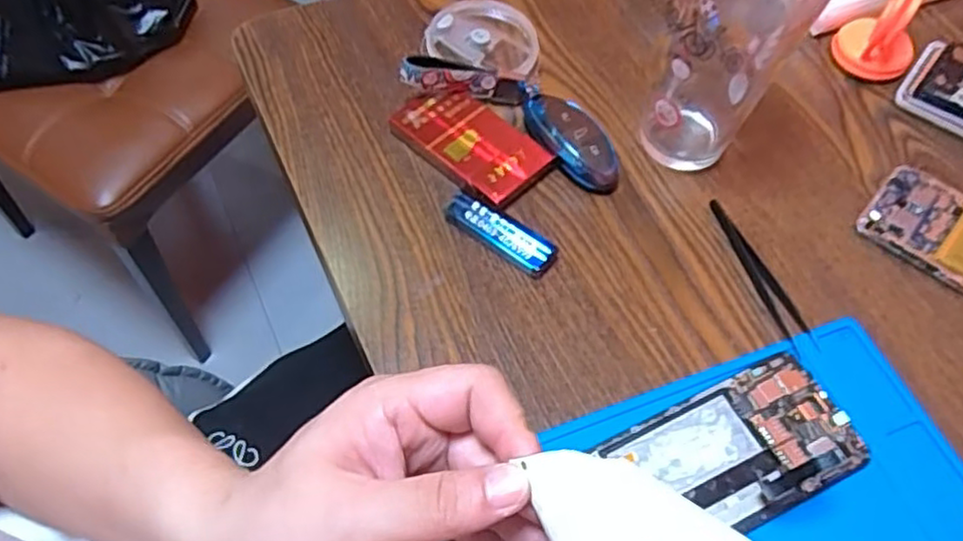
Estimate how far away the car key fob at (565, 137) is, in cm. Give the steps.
Edges: (531, 93), (615, 189)
Physical size across the line of sight ≈ 8.5 cm
Size in the image = √((615 - 531)² + (189 - 93)²) = 128 px
Focal length ≈ 690 px
Depth = focal length × physical size / size in the image = 690 × 8.5 / 128 = 45.8 cm
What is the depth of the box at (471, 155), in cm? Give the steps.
Edges: (413, 94), (530, 188)
Physical size across the line of sight ≈ 10.0 cm
Size in the image = √((530 - 413)² + (188 - 94)²) = 150 px
Depth = focal length × physical size / size in the image = 690 × 10.0 / 150 = 46.0 cm
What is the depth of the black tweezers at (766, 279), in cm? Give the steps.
Edges: (716, 200), (796, 333)
Physical size across the line of sight ≈ 9.5 cm
Size in the image = √((796 - 716)² + (333 - 200)²) = 155 px
Depth = focal length × physical size / size in the image = 690 × 9.5 / 155 = 42.3 cm
